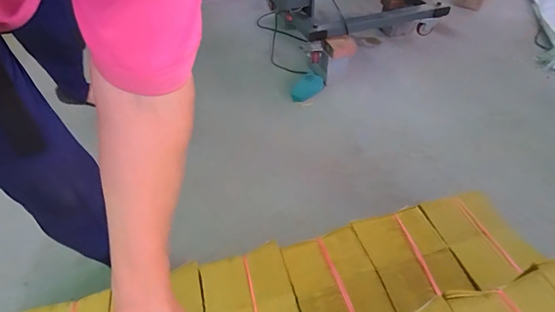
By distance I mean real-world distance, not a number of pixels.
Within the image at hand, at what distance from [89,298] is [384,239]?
0.573 meters

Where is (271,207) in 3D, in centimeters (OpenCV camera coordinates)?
(-1.9, 18.0, 114.6)

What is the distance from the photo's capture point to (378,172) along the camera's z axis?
3.754 ft

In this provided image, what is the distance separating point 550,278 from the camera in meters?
0.495

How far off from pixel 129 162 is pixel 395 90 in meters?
1.405

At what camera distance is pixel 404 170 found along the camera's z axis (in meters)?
1.124

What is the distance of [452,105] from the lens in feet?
4.775

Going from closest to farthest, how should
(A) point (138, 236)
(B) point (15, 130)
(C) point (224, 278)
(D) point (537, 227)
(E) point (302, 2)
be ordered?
(A) point (138, 236)
(B) point (15, 130)
(C) point (224, 278)
(D) point (537, 227)
(E) point (302, 2)

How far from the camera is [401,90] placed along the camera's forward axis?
148.8 cm

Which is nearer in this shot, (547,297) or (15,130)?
(15,130)

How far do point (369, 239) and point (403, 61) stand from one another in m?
1.159

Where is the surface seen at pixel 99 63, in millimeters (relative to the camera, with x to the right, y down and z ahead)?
(-146, -75, 268)

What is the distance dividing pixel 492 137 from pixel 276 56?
0.987m

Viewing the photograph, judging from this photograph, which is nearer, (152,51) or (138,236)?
(152,51)

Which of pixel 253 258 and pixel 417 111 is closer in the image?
pixel 253 258

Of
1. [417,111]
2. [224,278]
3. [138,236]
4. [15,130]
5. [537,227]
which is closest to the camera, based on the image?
[138,236]

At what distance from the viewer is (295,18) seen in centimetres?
137.8

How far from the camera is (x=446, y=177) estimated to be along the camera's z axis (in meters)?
1.061

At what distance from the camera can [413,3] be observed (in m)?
1.446

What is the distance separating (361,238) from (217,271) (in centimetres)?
29.7

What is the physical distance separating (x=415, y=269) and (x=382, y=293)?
0.274 feet

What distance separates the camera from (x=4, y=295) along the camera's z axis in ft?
2.727

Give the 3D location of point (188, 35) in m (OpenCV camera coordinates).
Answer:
(-0.072, -0.098, 0.267)
